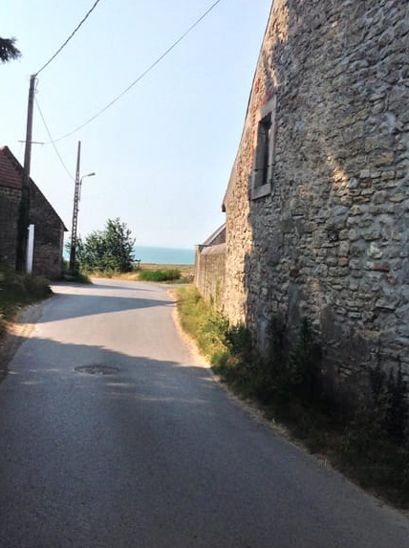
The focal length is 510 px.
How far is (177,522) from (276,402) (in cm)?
317

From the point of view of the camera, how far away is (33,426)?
5.47 metres

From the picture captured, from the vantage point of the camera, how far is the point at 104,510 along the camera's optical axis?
3.75 meters

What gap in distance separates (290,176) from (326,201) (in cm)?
130

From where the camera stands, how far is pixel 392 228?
548 centimetres

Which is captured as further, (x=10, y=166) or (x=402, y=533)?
(x=10, y=166)

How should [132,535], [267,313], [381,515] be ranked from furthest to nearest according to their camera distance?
1. [267,313]
2. [381,515]
3. [132,535]

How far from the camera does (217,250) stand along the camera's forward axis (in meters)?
15.2

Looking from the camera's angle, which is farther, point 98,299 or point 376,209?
point 98,299

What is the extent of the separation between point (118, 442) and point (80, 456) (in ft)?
1.62

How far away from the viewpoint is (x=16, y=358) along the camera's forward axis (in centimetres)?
873

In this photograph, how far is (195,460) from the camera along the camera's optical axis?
15.8ft

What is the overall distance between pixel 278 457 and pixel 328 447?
0.62 meters

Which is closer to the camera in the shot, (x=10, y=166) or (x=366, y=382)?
(x=366, y=382)

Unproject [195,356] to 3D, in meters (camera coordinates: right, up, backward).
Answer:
(-0.18, -1.61, -10.08)

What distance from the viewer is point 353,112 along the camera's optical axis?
20.1ft

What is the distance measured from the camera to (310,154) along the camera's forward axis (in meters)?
7.14

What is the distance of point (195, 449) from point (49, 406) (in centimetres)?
205

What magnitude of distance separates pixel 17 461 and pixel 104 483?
89cm

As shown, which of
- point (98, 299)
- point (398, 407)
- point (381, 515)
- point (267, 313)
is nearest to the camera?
point (381, 515)

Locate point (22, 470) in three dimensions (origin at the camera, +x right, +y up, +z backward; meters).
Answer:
(-1.54, -1.66, -4.35)

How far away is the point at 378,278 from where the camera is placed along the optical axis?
566 cm

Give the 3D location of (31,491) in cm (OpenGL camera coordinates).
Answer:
(-134, -167, -397)
